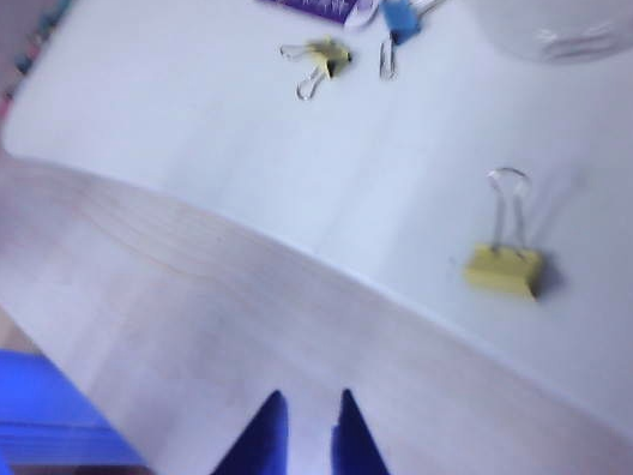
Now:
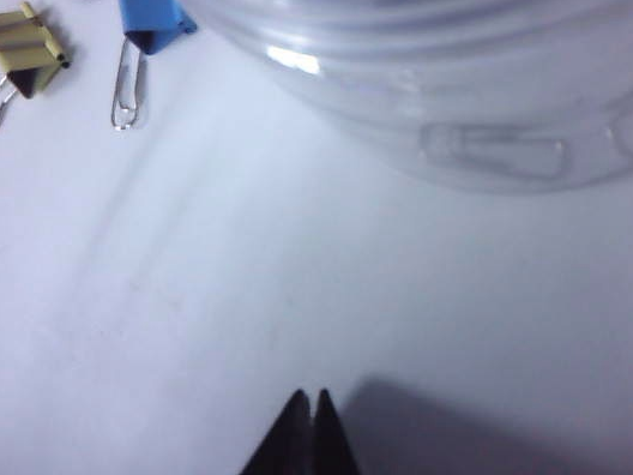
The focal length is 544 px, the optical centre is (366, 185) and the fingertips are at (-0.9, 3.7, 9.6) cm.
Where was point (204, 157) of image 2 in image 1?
[431, 83]
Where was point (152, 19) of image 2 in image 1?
[401, 24]
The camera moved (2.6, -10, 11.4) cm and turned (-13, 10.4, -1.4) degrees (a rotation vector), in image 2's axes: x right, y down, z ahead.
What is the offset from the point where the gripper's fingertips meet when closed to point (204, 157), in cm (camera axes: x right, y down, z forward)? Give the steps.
In image 1: (431, 83)
Lens distortion: small
Without the rotation = (431, 83) rotated by (13, -10.4, 1.4) degrees = (337, -52)
Shift in y = -52 - 157 = -209 px
Pixels from centre = -52 - 185 = -237 px
Depth = (focal length * move down - pixels from centre * move ahead) / shift = (544 * (-10) - (-237) * 11.4) / (-209) = (-5440 - (-2701.8)) / (-209) = -2738.2 / (-209) = 13.1 cm
Right of the camera = (x - centre x) * depth / focal length = (204 - 366) * 13.1 / 544 = -3.9 cm
Down from the camera = (y - centre y) * depth / focal length = (157 - 185) * 13.1 / 544 = -0.7 cm
Offset = (right, down, depth) - fingertips = (-3.9, -0.7, 13.1) - (-0.9, 3.7, 9.6) = (-3.0, -4.4, 3.5) cm
Between the fingers? no
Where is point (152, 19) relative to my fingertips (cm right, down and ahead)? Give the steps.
In image 1: (401, 24)
Lens distortion: small
Without the rotation = (401, 24) rotated by (13, -10.4, 1.4) degrees = (306, -124)
Shift in x = 306 - 152 = 154 px
Pixels from centre = 306 - 366 = -60 px
Depth = (focal length * move right - pixels from centre * move ahead) / shift = (544 * 2.6 - (-60) * 11.4) / 154 = (1414.4 - (-684)) / 154 = 2098.4 / 154 = 13.6 cm
Right of the camera = (x - centre x) * depth / focal length = (152 - 366) * 13.6 / 544 = -5.4 cm
Down from the camera = (y - centre y) * depth / focal length = (19 - 185) * 13.6 / 544 = -4.1 cm
Offset = (right, down, depth) - fingertips = (-5.4, -4.1, 13.6) - (-0.9, 3.7, 9.6) = (-4.5, -7.8, 4.0) cm
Between the fingers? no
